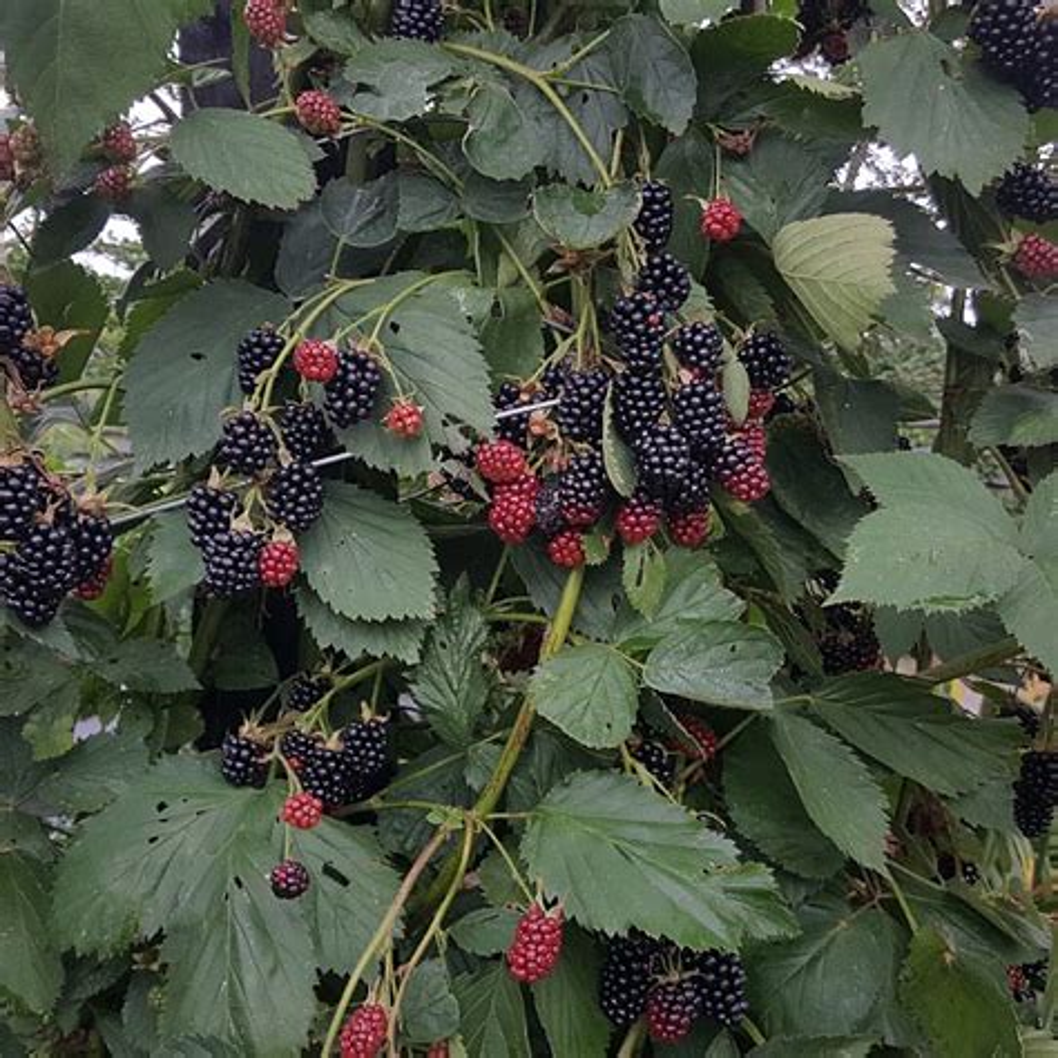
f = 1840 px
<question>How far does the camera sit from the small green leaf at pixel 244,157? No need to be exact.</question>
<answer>Roughly 58cm</answer>
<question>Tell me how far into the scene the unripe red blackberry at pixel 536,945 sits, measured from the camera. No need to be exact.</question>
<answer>Roughly 53cm</answer>
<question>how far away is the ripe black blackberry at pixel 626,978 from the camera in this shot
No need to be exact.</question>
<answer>Roughly 57cm</answer>
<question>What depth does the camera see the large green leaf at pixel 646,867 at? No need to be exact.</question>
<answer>Roughly 54cm</answer>
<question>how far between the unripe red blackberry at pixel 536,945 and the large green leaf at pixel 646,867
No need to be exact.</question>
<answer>Roughly 4cm</answer>
